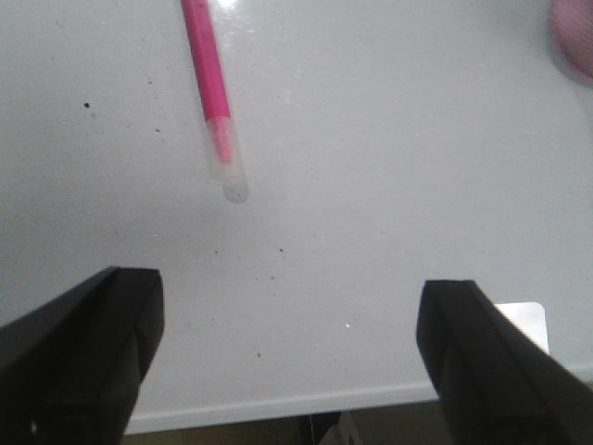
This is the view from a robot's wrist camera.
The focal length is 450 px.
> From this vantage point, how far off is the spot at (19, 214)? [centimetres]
Approximately 27.0 centimetres.
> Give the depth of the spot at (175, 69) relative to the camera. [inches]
Approximately 11.0 inches.
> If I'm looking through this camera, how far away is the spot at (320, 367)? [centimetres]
Approximately 25.8 centimetres.
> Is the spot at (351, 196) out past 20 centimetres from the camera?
Yes.
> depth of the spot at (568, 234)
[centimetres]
Approximately 26.4 centimetres.
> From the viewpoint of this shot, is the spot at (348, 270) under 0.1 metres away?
No.
